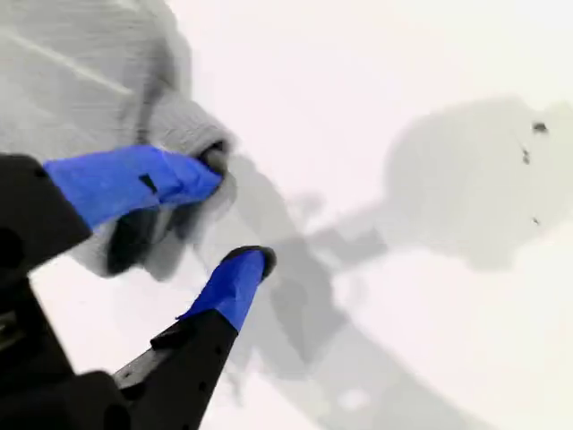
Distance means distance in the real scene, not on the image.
For the log: distance between pixel (304, 221) and pixel (512, 114)?
Answer:
~3.1 in
What distance separates pixel (81, 94) from the camera?
Answer:
~6.3 in
Any idea how far pixel (390, 149) is from pixel (353, 212)?
Answer:
~1.1 in
Pixel (390, 149) or pixel (512, 114), farther from camera?
Answer:
pixel (390, 149)
How far does pixel (457, 104) lie from the point of view of this shot?
Answer:
~5.0 in
Tell me how far into the scene pixel (366, 237) sits, measured from the camera.
Answer:
~6.0 in
